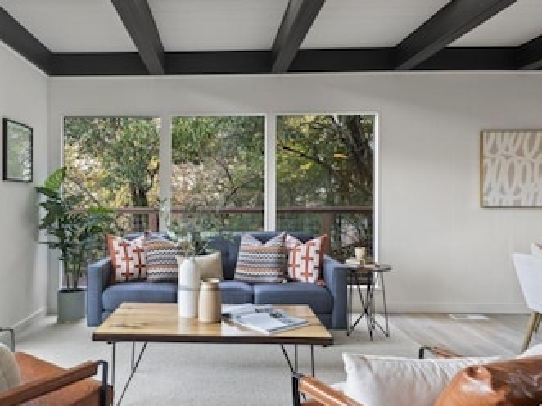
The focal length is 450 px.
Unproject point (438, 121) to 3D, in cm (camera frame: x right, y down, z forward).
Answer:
(172, -86, 510)

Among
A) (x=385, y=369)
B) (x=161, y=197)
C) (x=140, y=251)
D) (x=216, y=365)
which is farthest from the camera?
(x=161, y=197)

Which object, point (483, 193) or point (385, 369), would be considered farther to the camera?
point (483, 193)

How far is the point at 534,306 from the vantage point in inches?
146

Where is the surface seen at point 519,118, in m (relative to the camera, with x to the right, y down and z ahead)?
(2.56, -0.89, 5.20)

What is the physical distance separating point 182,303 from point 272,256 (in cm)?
137

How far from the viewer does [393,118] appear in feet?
16.5

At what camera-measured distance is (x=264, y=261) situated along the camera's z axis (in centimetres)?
407

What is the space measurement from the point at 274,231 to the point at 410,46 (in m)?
2.20

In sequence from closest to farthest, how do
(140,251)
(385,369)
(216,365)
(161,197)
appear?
1. (385,369)
2. (216,365)
3. (140,251)
4. (161,197)

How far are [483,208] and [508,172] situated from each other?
45 cm

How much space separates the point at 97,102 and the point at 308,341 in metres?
3.52

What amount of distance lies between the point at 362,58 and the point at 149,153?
2476 millimetres

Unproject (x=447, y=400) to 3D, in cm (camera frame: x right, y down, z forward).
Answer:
(44, 51, 123)

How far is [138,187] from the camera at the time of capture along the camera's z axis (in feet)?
15.9

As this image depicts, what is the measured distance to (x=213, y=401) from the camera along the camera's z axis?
2.63 meters

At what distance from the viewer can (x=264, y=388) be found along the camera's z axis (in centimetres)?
287

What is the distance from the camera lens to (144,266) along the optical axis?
397 centimetres

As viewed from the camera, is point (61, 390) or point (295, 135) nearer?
point (61, 390)

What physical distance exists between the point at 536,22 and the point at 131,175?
4094 millimetres

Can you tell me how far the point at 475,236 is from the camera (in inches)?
202

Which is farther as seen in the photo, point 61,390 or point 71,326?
point 71,326

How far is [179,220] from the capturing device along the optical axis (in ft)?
15.6
